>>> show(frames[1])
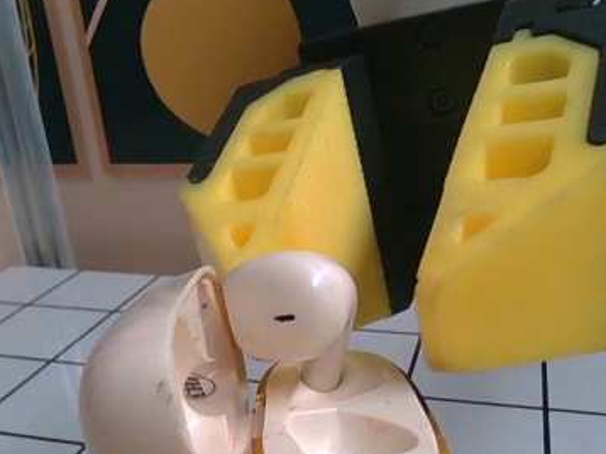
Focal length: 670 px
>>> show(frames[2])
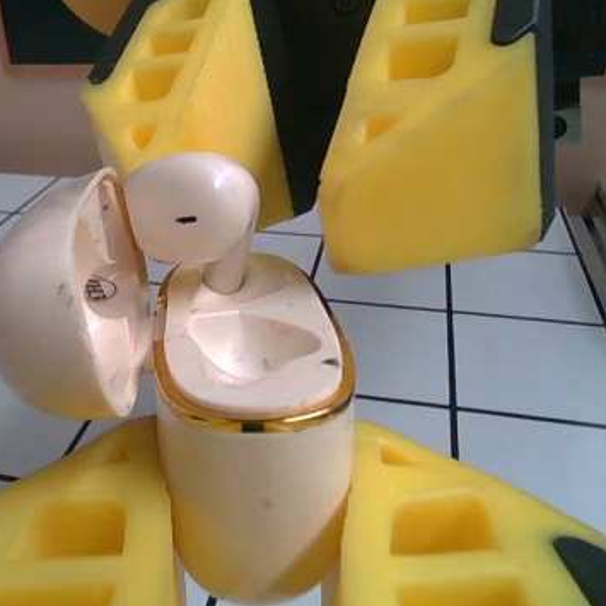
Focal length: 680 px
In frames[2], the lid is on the left.
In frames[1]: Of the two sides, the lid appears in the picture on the left.
